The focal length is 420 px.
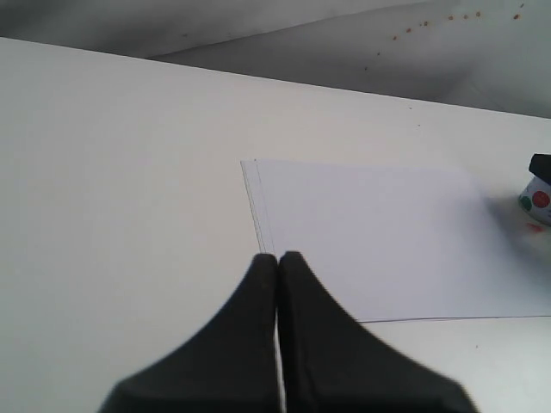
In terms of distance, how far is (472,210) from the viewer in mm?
501

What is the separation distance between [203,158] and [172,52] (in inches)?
14.01

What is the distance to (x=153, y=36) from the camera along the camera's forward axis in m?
0.721

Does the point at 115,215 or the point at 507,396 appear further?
the point at 115,215

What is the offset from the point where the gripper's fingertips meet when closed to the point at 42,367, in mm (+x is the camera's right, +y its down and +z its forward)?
(-149, 83, 152)

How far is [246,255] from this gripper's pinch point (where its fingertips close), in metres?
0.261

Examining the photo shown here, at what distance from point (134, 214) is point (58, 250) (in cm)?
7.0

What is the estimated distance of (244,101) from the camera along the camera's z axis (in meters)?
0.597

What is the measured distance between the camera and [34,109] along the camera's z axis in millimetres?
476

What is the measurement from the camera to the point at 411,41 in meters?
0.783

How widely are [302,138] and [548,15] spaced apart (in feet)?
1.829

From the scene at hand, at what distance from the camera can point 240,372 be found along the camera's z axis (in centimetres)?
6.0

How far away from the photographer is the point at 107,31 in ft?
2.309

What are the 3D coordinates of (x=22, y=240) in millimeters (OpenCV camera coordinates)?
(-200, 42, 341)

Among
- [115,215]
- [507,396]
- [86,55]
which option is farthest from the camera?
[86,55]

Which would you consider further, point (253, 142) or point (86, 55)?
point (86, 55)

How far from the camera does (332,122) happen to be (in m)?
0.605

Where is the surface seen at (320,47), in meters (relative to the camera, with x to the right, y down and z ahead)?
(0.085, -0.255, 0.776)

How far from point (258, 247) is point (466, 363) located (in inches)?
7.58

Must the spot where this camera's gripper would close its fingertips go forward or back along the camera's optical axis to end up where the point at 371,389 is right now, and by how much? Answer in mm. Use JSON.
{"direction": "back", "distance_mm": 65}

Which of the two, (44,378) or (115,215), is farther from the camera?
(115,215)

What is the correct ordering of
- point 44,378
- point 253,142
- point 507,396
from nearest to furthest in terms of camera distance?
point 44,378
point 507,396
point 253,142

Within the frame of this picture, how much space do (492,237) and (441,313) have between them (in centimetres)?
14.4

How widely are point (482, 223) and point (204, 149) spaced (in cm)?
32.8

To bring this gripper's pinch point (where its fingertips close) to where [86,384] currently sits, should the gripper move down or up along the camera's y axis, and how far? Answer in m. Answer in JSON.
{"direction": "down", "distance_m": 0.092}

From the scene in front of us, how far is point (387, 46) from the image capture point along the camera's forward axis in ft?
2.580

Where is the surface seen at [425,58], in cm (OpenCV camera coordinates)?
(28.8, -24.6, 81.0)
